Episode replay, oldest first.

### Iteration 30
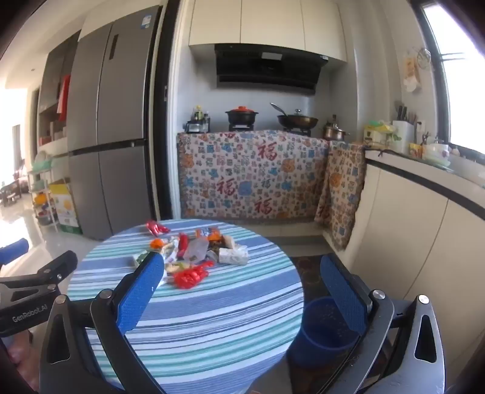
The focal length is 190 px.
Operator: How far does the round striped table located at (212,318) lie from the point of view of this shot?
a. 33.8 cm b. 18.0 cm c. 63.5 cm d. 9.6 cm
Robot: a.
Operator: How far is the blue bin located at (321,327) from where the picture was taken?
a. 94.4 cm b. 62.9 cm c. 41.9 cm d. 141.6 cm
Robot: b.
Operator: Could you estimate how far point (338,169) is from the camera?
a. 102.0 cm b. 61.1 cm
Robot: a.
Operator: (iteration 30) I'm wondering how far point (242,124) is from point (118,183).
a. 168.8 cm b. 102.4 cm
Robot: b.

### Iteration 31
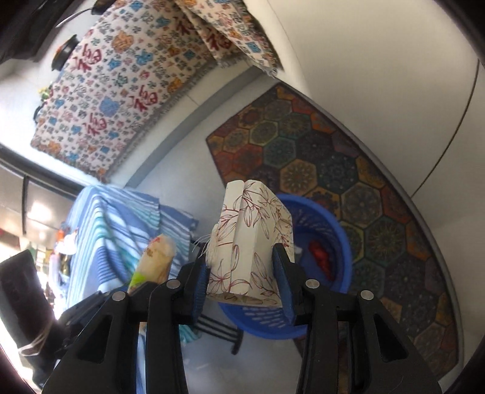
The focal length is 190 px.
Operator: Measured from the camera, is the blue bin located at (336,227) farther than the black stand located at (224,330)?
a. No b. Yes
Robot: a.
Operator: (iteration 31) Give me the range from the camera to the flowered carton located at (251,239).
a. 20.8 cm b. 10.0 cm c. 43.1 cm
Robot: b.
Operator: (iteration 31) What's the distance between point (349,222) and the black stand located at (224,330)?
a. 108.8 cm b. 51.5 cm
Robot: b.

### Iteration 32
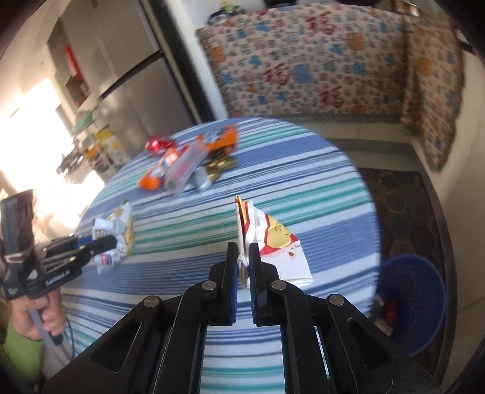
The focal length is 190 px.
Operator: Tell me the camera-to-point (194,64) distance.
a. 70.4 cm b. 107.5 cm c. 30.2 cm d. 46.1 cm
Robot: a.
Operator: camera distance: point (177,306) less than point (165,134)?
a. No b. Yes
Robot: b.
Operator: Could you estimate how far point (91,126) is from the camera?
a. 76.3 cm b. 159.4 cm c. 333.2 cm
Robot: b.

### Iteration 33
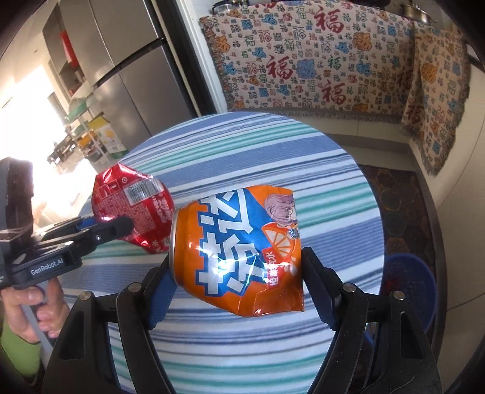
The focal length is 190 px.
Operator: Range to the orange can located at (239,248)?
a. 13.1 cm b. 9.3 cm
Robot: b.
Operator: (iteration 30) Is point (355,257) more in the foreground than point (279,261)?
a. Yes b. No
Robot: b.
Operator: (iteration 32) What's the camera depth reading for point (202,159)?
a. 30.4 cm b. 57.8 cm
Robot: a.
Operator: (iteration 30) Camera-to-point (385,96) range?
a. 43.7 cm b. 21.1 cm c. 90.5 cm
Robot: c.
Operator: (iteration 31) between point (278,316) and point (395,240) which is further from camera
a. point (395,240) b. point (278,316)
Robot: a.
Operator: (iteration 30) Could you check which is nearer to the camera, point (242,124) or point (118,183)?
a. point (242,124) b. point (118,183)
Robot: b.
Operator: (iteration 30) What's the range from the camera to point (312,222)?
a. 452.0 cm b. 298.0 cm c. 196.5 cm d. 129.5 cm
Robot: d.
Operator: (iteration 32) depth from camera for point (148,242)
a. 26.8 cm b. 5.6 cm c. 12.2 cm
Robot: a.
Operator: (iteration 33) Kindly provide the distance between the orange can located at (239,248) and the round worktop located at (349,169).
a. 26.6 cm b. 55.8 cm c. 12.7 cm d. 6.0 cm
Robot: a.
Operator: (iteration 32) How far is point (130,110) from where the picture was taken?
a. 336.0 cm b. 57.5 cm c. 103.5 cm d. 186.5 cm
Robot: c.
